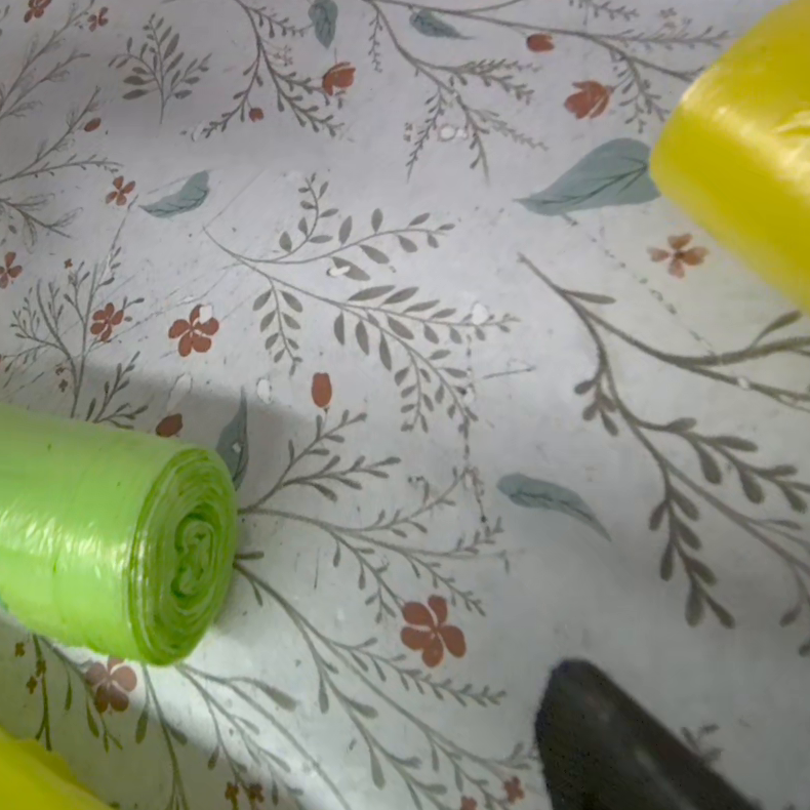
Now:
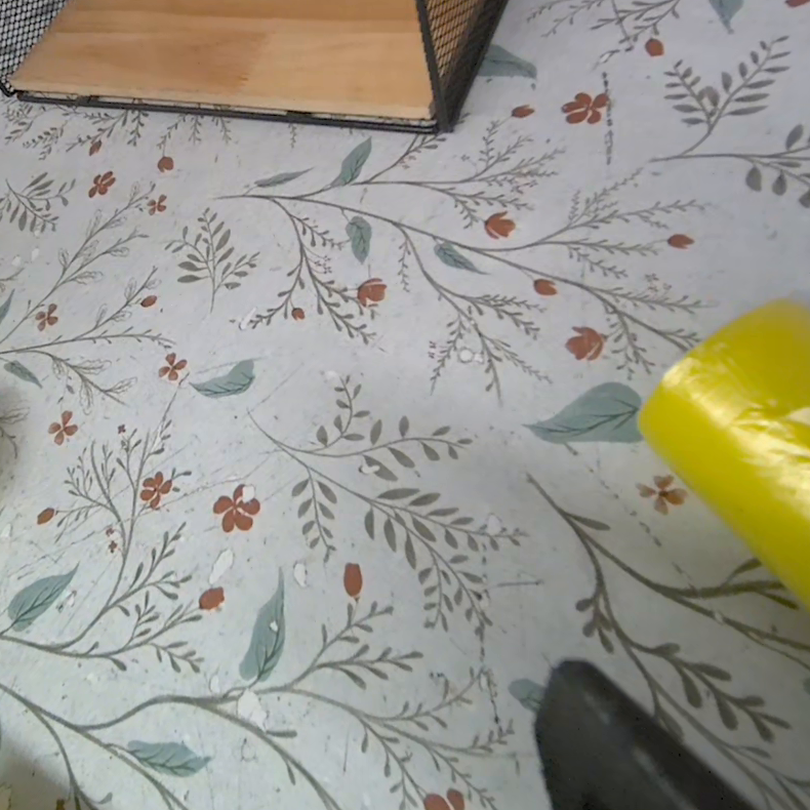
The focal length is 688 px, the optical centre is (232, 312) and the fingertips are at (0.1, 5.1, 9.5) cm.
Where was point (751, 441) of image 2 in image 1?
[793, 150]
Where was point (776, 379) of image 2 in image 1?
out of view
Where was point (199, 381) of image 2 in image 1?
[149, 202]
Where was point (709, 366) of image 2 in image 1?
[740, 70]
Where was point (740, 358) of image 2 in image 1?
[782, 51]
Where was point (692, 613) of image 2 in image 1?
[712, 382]
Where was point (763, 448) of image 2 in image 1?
[809, 156]
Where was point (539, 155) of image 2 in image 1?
out of view
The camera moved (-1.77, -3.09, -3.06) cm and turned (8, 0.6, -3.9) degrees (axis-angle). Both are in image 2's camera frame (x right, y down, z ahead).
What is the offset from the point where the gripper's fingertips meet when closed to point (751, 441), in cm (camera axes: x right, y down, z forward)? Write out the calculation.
Same point in image 1: (793, 150)
Lens distortion: small, but non-square pixels can throw off triangulation
Depth by eye ≈ 16.2 cm
Right of the camera ≈ 12.2 cm
Down from the camera ≈ 2.8 cm
Offset = (right, down, depth) - fingertips = (12.2, 2.8, 16.2) - (0.1, 5.1, 9.5) = (12.1, -2.3, 6.7) cm
Between the fingers? no
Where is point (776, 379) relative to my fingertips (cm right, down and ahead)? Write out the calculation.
Same point in image 1: out of view, so can't triangulate
Depth by eye ≈ 16.2 cm
Right of the camera = (x - centre x) * depth / focal length = (776 - 232) * 16.2 / 688 = 12.8 cm
Down from the camera = (y - centre y) * depth / focal length = (379 - 312) * 16.2 / 688 = 1.6 cm
Offset = (right, down, depth) - fingertips = (12.8, 1.6, 16.2) - (0.1, 5.1, 9.5) = (12.7, -3.5, 6.7) cm
Between the fingers? no
